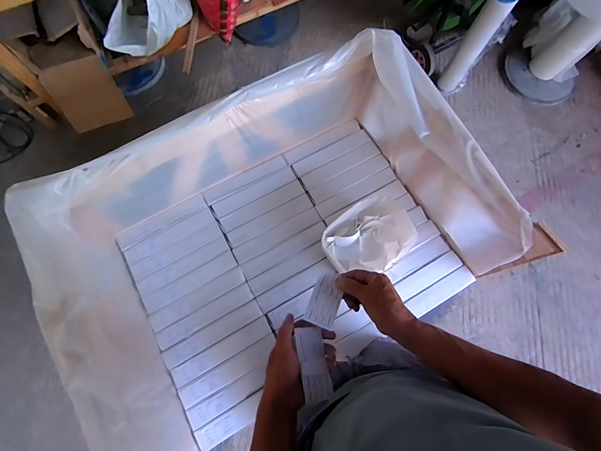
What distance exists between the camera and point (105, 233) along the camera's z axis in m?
0.96

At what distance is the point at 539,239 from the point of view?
0.70 m

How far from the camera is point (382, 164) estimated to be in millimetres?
1117

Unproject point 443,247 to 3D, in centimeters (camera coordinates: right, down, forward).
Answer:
(48.4, 7.4, 102.5)

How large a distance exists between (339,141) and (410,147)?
292 millimetres

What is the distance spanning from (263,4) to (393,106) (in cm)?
131.5

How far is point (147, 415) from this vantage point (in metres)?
0.68

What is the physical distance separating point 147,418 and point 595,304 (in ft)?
6.48

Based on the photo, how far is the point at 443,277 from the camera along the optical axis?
0.99 metres

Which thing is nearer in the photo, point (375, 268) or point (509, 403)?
point (509, 403)

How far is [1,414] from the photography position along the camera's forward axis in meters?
1.31

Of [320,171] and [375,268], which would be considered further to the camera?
[320,171]

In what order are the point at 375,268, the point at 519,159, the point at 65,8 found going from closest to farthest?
the point at 375,268
the point at 65,8
the point at 519,159

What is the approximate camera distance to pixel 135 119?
162.1 centimetres

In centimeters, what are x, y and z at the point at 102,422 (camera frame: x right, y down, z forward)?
(-37.7, 37.5, 58.0)

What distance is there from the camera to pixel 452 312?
4.705 ft

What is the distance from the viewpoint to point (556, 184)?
5.591 ft

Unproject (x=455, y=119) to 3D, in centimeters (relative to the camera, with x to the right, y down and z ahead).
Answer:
(39.3, -26.9, 76.9)

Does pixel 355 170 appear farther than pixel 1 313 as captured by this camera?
No

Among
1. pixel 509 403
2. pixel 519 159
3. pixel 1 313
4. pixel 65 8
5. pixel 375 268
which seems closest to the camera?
pixel 509 403

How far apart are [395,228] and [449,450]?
2.368 feet

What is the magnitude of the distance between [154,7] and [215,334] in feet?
4.61

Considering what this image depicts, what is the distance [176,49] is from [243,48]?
0.41 metres
